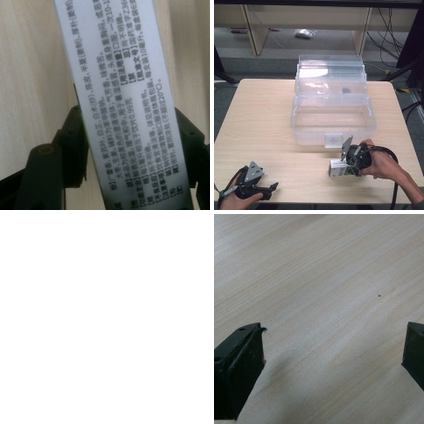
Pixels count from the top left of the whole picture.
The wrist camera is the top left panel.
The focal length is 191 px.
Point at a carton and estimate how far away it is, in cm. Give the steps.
Location: (116, 87)
Edges: (81, 113), (172, 93)
Apparent size = √((172 - 81)² + (113 - 93)²) = 93 px
Actual size ≈ 4.0 cm
Depth = focal length × actual size / apparent size = 191 × 4.0 / 93 = 8.2 cm
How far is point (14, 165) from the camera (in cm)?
15.4
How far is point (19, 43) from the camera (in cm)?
14.2
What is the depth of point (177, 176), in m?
0.069
